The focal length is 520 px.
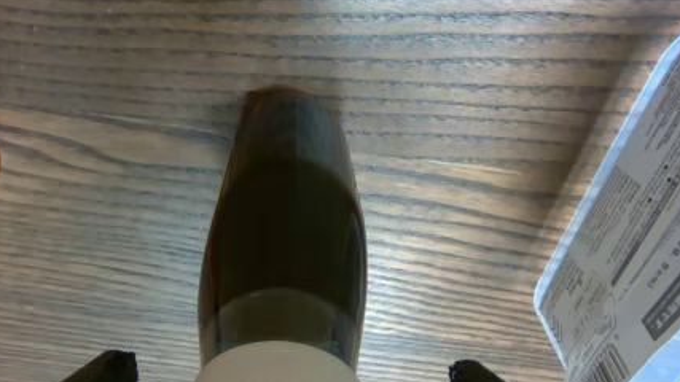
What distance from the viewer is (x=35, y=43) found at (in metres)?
0.14

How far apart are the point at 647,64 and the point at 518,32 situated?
40 millimetres

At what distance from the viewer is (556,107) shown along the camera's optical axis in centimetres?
16.2

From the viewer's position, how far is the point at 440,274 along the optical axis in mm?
188

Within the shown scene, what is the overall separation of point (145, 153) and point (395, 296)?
101 mm

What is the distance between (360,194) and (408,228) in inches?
0.84

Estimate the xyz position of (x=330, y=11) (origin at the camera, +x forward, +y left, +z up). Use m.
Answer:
(0.143, 0.003, 0.049)

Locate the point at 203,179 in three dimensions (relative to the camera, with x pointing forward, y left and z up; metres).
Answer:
(0.164, 0.044, 0.004)

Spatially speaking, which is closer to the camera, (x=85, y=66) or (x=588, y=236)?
(x=85, y=66)

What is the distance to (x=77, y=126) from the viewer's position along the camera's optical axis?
5.99 inches

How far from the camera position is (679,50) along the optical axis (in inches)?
6.03

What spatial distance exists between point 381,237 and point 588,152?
0.231 feet

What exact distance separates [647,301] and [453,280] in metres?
0.07

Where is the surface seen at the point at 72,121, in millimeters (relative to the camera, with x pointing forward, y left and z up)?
(151, 82, 21)

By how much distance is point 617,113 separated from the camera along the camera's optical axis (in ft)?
0.54

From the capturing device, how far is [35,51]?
14.1 cm

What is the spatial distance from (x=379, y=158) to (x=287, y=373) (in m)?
0.10

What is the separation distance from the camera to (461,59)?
153 millimetres

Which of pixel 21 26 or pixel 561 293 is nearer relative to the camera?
pixel 21 26

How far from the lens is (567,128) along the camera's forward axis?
0.17 meters
